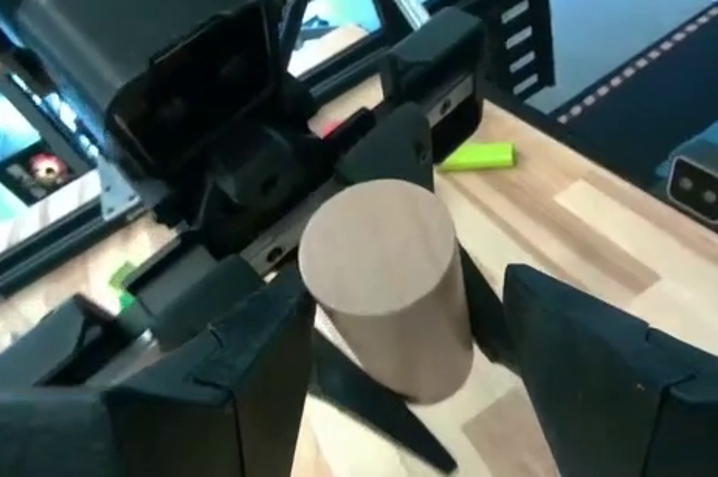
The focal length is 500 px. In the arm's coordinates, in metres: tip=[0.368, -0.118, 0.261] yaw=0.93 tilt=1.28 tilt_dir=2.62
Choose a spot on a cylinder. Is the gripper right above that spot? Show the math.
Cylinder: at (388, 291)
Spot straight below the gripper: (409, 290)
Gap right in the picture: about 0.001 m
Gap up in the picture: about -0.014 m
Picture right, in the arm's axes = (cos(yaw), sin(yaw)) = (cos(0.93), sin(0.93)) = (0.598, 0.802)
Picture up, in the arm's axes = (-sin(yaw), cos(yaw)) = (-0.802, 0.598)
Move = gap right * picture right + gap up * picture up = 0.001 * (0.598, 0.802) + (-0.014) * (-0.802, 0.598) = (0.012, -0.008) m
Goal = tip + move = (0.368, -0.118) + (0.012, -0.008) = (0.380, -0.126) m
Length of the move = sqrt(0.012^2 + (-0.008)^2) = 0.014 m
Lined up (within 0.02 m)? 0.014 < 0.02, so yes
